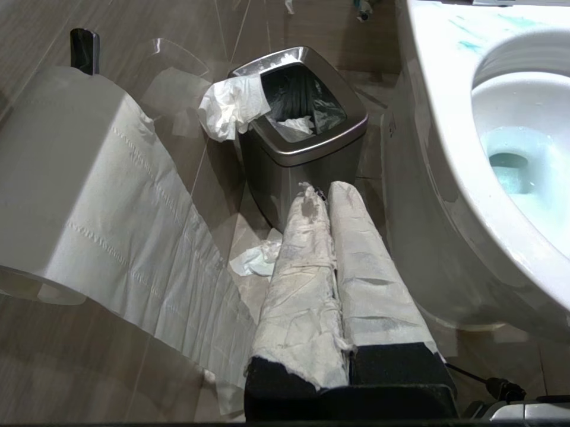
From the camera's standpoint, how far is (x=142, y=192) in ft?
0.709

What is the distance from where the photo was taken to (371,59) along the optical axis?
1.023 metres

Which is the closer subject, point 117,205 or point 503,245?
point 117,205

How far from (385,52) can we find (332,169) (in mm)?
545

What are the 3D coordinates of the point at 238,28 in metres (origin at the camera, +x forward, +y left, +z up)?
(0.715, 0.085, 0.343)

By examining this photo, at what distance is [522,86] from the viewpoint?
21.90 inches

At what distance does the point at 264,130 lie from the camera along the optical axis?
58.9 centimetres

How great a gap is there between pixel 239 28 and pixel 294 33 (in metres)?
0.334

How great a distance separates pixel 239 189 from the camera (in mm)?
833

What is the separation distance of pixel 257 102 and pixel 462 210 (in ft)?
1.120

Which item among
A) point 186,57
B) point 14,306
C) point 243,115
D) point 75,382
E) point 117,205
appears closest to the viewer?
point 117,205

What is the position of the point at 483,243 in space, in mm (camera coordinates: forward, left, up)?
(369, -192, -29)

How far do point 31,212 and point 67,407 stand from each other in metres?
0.242

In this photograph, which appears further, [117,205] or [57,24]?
[57,24]

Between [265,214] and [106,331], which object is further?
[265,214]

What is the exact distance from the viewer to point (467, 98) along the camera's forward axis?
1.467 ft

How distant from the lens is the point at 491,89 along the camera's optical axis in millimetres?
550

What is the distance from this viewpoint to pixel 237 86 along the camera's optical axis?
60.6 cm

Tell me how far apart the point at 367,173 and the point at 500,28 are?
1.413ft

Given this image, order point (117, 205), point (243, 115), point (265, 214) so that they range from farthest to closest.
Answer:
point (265, 214)
point (243, 115)
point (117, 205)

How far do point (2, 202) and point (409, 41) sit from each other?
51.2cm

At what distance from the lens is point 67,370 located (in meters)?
0.316

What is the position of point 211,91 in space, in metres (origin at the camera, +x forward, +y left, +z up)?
(0.592, 0.112, 0.186)
